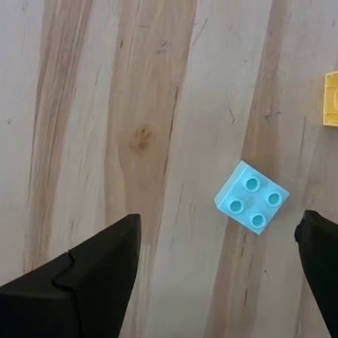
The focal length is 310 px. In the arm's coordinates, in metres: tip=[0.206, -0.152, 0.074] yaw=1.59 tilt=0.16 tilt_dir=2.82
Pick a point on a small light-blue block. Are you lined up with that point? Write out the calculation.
Small light-blue block: pixel (252, 198)
Where the gripper would land: (199, 174)
Error right in the image ~ 0.030 m
Error up in the image ~ -0.011 m
Image right, in the arm's axes = (cos(yaw), sin(yaw)) = (cos(1.59), sin(1.59)) = (-0.019, 1.000)
Image up, in the arm's axes = (-sin(yaw), cos(yaw)) = (-1.000, -0.019)
Move = error right * image right + error up * image up = 0.030 * (-0.019, 1.000) + (-0.011) * (-1.000, -0.019) = (0.010, 0.030) m
Target = tip + move = (0.206, -0.152) + (0.010, 0.030) = (0.216, -0.122) m
Distance to move = sqrt(0.010**2 + 0.030**2) = 0.032 m
Lined up (within 0.02 m)? 0.032 >= 0.02, so no
